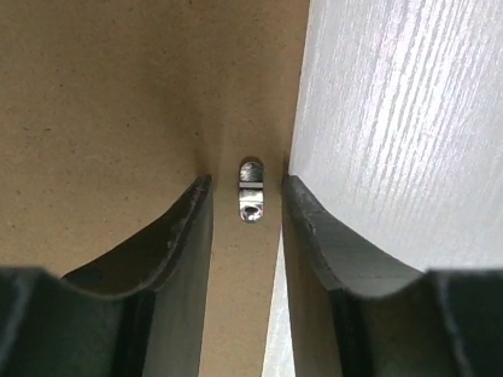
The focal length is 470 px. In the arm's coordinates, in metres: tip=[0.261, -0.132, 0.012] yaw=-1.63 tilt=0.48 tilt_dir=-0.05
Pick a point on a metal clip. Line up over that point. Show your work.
Metal clip: at (249, 209)
Going straight down, the gripper lands at: (238, 186)
Gap right in the picture ≈ 0.004 m
Gap up in the picture ≈ -0.010 m
Picture right, in the arm's axes = (cos(yaw), sin(yaw)) = (cos(-1.63), sin(-1.63)) = (-0.059, -0.998)
Picture up, in the arm's axes = (-sin(yaw), cos(yaw)) = (0.998, -0.059)
Move = gap right × picture right + gap up × picture up = 0.004 × (-0.059, -0.998) + (-0.010) × (0.998, -0.059) = (-0.010, -0.003) m
New position = tip + move = (0.261, -0.132) + (-0.010, -0.003) = (0.251, -0.135) m
Length of the move = √((-0.010)² + (-0.003)²) = 0.010 m
Already lined up (within 0.02 m)? 0.010 < 0.02, so yes
